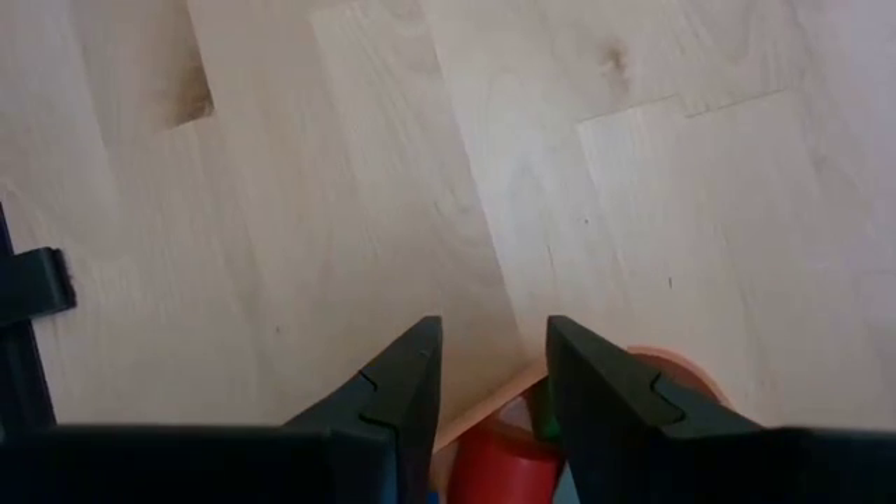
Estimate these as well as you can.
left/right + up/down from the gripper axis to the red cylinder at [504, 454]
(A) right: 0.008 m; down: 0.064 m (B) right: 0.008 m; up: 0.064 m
A

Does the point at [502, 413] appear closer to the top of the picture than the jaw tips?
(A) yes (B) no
B

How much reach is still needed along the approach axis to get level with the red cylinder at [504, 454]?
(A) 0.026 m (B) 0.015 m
A

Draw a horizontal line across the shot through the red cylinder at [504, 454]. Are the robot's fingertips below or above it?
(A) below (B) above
B

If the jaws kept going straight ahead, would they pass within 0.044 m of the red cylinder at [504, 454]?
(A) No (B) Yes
A

